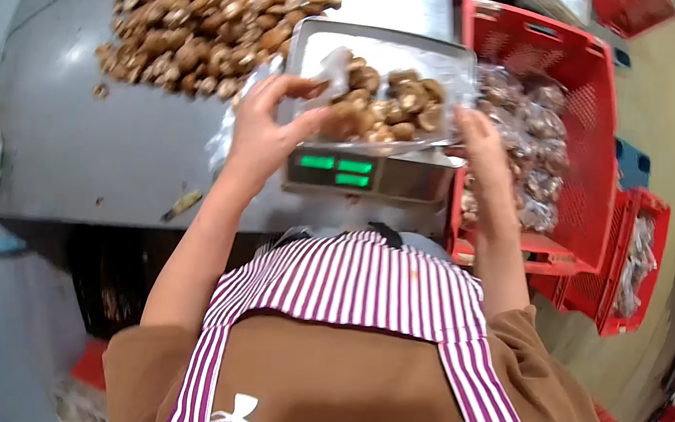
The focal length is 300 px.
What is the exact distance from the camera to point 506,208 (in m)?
0.33

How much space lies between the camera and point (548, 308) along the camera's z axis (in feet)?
5.16

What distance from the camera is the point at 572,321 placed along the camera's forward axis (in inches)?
63.88

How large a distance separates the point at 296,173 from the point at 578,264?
66.9 centimetres

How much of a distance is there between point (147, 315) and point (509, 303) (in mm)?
470

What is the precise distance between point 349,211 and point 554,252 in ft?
1.60

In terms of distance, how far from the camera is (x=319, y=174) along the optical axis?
57.4cm

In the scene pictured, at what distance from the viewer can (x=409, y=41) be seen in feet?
1.54

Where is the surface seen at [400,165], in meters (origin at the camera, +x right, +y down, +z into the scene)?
(0.111, -0.081, 0.527)

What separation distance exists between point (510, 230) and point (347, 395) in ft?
0.93

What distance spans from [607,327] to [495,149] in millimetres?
1139

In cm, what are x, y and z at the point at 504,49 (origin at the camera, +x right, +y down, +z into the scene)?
(45.9, -46.2, 66.1)

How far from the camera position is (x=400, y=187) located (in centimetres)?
57.5

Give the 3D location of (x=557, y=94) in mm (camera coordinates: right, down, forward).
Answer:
(651, -359, 677)

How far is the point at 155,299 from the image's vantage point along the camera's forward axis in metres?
0.30

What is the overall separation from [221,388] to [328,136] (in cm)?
34.7

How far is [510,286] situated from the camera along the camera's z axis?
341 millimetres

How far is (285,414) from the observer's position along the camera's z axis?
0.548ft
